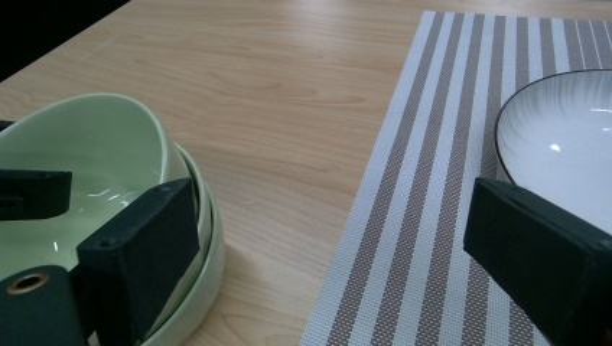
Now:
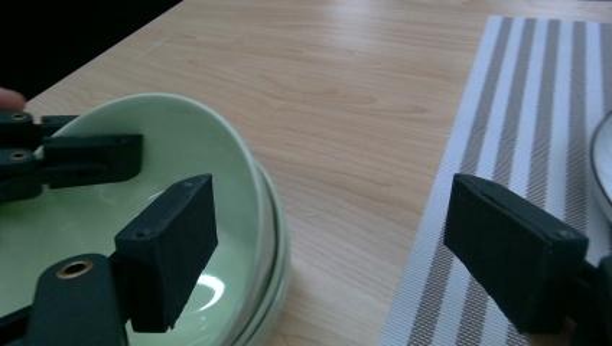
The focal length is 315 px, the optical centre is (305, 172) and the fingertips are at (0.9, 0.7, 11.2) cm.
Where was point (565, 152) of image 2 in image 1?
[482, 132]
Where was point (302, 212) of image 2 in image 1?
[244, 201]
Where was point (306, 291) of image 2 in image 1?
[245, 274]
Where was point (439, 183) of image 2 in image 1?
[372, 166]
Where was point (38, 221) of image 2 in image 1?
out of view
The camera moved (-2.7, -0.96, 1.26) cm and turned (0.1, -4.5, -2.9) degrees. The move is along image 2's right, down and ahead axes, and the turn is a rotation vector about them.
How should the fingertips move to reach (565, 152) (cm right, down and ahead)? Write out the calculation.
Same point in image 1: (482, 132)
Lens distortion: small
Without the rotation = (482, 132) rotated by (-0.1, 4.5, 2.9) degrees = (518, 141)
Shift in x = 518 - 565 = -47 px
Pixels from centre = 518 - 305 = 213 px
Depth = (focal length * move right - pixels from centre * move ahead) / shift = (315 * (-2.7) - 213 * 1.26) / (-47) = (-850.5 - 268.38) / (-47) = -1118.88 / (-47) = 23.8 cm
Right of the camera ≈ 19.9 cm
Down from the camera ≈ -1.6 cm
From the fingertips = (right, down, depth) - fingertips = (19.9, -1.6, 23.8) - (0.9, 0.7, 11.2) = (19.0, -2.3, 12.6) cm
Would closing now pinch that exact spot? no
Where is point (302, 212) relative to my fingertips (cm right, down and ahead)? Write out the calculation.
Same point in image 1: (244, 201)
Lens distortion: small
Without the rotation = (244, 201) rotated by (-0.1, 4.5, 2.9) degrees = (268, 199)
Shift in x = 268 - 302 = -34 px
Pixels from centre = 268 - 305 = -37 px
Depth = (focal length * move right - pixels from centre * move ahead) / shift = (315 * (-2.7) - (-37) * 1.26) / (-34) = (-850.5 - (-46.62)) / (-34) = -803.88 / (-34) = 23.6 cm
Right of the camera = (x - centre x) * depth / focal length = (302 - 305) * 23.6 / 315 = -0.2 cm
Down from the camera = (y - centre y) * depth / focal length = (212 - 172) * 23.6 / 315 = 3.0 cm
From the fingertips = (right, down, depth) - fingertips = (-0.2, 3.0, 23.6) - (0.9, 0.7, 11.2) = (-1.1, 2.3, 12.4) cm
Would closing now pinch that exact spot? no
